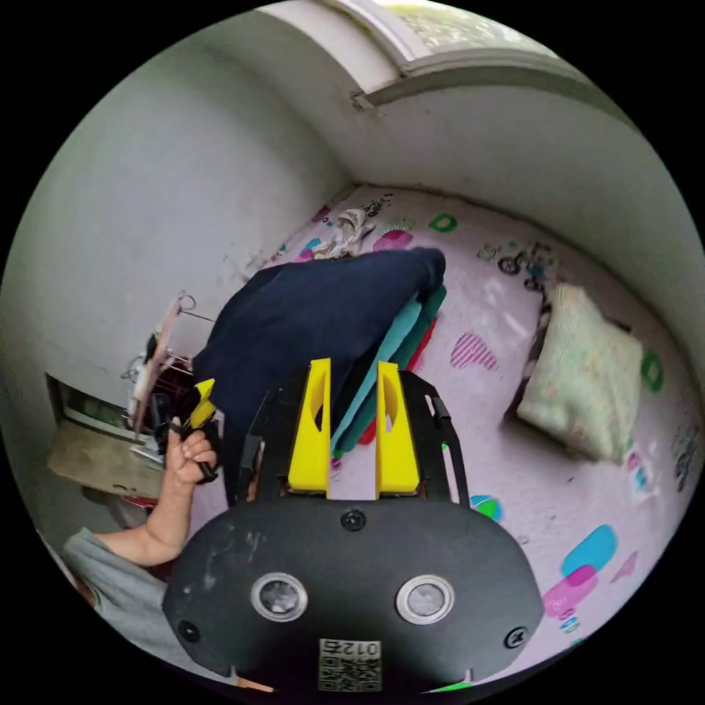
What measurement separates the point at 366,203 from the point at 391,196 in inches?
6.85

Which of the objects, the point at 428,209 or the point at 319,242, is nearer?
the point at 428,209

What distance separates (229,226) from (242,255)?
24.0 cm

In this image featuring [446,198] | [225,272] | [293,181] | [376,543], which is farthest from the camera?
[225,272]

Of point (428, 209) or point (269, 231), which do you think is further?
point (269, 231)

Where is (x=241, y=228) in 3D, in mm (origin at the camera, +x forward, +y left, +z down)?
(1131, 761, -904)

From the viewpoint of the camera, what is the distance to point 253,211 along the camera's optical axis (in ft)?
3.565

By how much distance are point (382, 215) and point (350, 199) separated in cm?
47.8

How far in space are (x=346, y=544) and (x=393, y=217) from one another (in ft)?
3.724

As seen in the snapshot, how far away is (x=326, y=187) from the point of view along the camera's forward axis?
120.1 centimetres

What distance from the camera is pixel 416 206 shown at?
0.823 meters

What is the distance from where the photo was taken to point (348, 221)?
100.9 centimetres

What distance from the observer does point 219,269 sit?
122.9 centimetres

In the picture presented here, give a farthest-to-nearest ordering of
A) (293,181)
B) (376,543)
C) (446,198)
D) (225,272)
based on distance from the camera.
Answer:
1. (225,272)
2. (293,181)
3. (446,198)
4. (376,543)

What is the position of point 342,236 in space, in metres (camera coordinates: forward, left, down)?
(1.009, 0.052, -0.672)

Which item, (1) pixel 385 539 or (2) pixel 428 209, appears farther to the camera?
(2) pixel 428 209

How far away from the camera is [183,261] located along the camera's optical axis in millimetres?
1026

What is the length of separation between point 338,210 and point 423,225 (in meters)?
0.736

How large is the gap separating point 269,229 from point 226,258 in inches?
14.70

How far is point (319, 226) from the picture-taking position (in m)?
1.230

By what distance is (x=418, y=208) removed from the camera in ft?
2.649

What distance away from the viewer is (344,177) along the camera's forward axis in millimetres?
1193

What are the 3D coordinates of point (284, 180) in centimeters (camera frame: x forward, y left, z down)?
(103.1, 45.8, -121.4)
